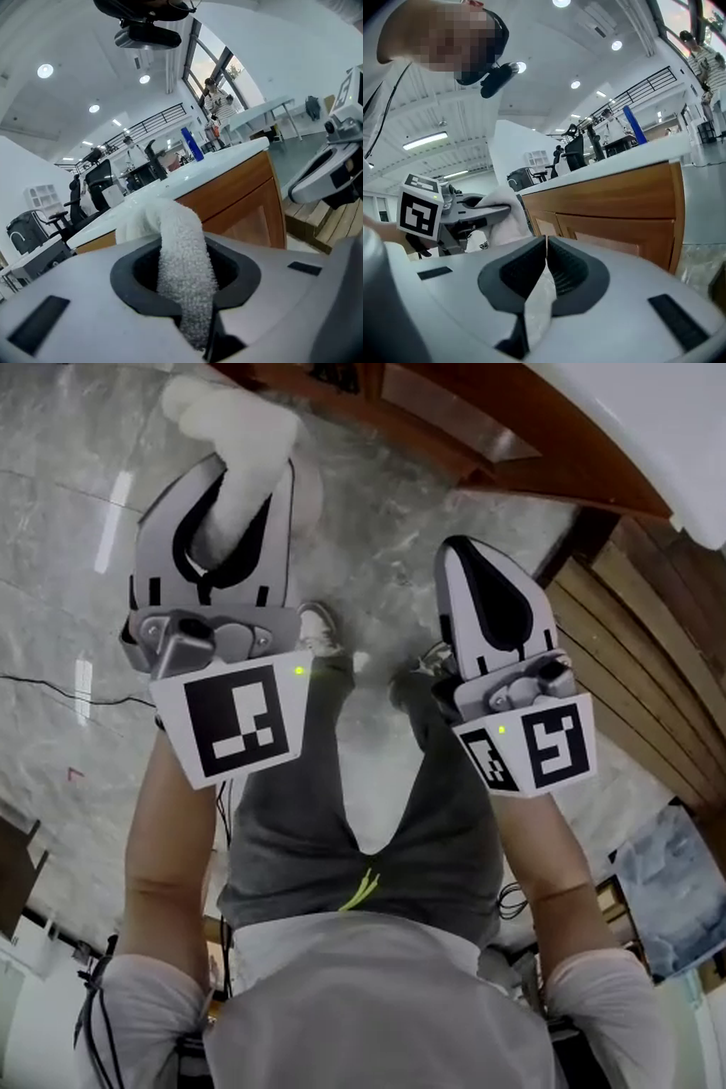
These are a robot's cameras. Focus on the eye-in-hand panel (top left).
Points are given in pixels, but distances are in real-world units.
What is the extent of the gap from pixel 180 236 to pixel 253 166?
0.26 metres

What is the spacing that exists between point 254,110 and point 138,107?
689.5 centimetres

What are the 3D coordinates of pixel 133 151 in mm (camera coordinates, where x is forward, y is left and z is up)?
(2570, 1172, 714)

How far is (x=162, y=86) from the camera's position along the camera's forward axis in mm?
5518

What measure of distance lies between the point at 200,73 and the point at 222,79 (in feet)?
5.03

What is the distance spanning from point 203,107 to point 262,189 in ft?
22.25

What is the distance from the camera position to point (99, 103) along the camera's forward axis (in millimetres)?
4647

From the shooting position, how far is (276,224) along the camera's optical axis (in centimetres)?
27.4

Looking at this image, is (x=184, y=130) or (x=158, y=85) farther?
(x=158, y=85)

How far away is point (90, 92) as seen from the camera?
3.68m

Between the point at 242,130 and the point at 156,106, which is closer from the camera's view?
the point at 242,130

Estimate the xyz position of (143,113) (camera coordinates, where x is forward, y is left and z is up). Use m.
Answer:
(6.183, 2.355, 4.205)

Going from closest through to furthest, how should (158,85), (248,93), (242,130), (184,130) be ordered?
(184,130), (242,130), (248,93), (158,85)

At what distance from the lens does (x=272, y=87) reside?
158.2 cm

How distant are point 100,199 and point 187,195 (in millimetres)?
1516

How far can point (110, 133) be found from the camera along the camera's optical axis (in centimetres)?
618.1

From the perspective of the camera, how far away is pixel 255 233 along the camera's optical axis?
0.900 ft

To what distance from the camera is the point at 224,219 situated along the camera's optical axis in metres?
0.25

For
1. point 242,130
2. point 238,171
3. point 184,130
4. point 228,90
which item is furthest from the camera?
point 228,90

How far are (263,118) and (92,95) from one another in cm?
717.8

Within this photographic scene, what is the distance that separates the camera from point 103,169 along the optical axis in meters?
1.37

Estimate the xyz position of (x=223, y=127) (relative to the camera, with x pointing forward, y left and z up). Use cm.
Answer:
(164.1, -66.6, 86.7)

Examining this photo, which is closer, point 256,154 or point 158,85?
point 256,154
